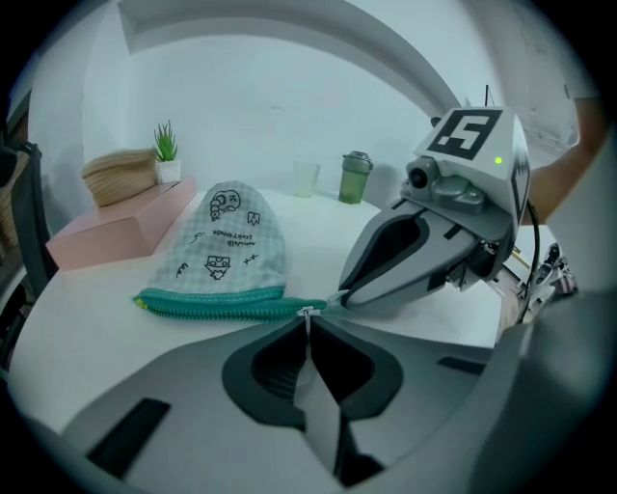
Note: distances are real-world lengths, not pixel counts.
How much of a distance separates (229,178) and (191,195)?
178mm

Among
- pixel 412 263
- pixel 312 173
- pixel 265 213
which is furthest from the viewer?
pixel 312 173

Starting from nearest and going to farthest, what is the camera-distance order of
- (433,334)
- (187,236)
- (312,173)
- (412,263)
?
(412,263)
(433,334)
(187,236)
(312,173)

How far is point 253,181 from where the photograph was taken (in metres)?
0.499

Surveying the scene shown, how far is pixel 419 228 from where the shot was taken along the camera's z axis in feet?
0.326

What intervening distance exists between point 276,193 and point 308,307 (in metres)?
0.384

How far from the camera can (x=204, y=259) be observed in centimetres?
12.8

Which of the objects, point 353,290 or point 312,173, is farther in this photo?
point 312,173

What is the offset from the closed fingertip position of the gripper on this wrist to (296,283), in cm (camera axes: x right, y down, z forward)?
(-2.0, -1.4, 3.9)

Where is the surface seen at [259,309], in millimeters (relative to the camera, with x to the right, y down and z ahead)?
(-36, 48, 101)

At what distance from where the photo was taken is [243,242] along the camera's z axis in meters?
0.166

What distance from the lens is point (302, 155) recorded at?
0.506 meters

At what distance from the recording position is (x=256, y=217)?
0.592ft

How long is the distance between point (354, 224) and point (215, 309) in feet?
0.917

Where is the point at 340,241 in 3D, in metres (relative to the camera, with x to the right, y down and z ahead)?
(0.053, -0.007, 0.232)

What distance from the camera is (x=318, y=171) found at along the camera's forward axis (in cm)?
37.9

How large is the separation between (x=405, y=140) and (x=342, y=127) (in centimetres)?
41.1

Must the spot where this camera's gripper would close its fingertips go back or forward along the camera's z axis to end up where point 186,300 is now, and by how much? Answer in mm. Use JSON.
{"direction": "back", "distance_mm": 19}

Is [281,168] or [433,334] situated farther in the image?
[281,168]

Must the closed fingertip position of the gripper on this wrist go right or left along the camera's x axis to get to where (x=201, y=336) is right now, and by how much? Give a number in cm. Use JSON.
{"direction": "left", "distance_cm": 9.0}

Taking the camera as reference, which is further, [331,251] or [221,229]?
[331,251]

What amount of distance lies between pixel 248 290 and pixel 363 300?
3.51 inches

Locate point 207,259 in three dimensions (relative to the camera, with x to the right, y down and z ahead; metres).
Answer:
(-0.102, 0.013, 0.130)

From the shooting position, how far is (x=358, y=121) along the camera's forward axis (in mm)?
482

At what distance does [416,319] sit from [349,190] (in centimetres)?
36.1

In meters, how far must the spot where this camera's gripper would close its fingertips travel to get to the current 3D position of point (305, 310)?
0.017

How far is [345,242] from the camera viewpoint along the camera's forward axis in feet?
0.762
